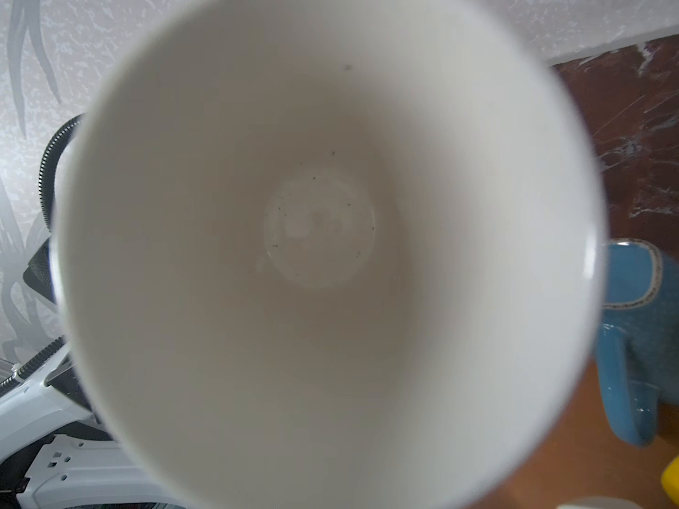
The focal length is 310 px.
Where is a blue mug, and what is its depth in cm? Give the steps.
Pixel: (660, 309)
Endpoints: (645, 445), (669, 258)
Span in the image = √((669 − 645)² + (445 − 258)²) = 189 px
Real span ≈ 11.6 cm
Distance from the camera = focal length × real span ÷ span in the image = 310 × 11.6 ÷ 189 = 19.0 cm
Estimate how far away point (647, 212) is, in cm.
30.2
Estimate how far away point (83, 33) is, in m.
0.521
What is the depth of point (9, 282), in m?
0.574
